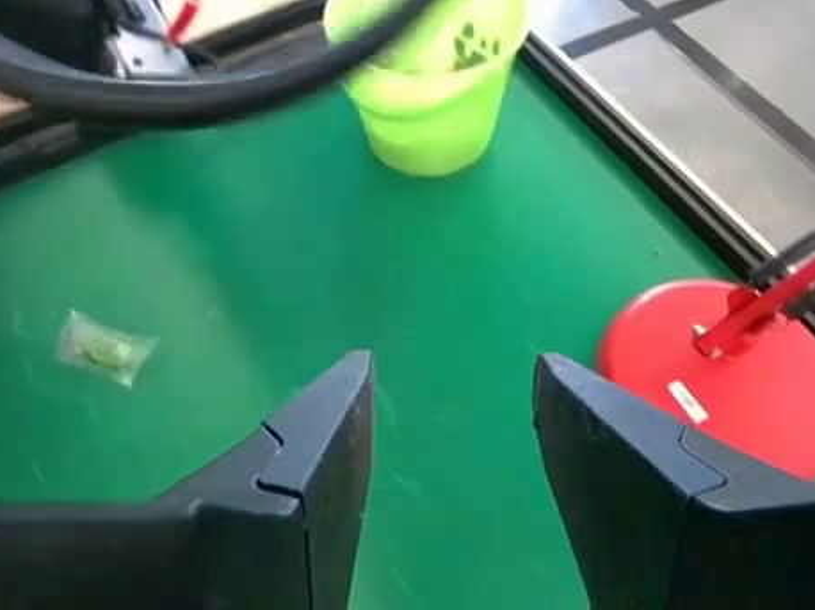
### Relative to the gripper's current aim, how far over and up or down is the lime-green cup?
Left by 2 millimetres, then up by 31 millimetres

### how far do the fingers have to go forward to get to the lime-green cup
320 millimetres

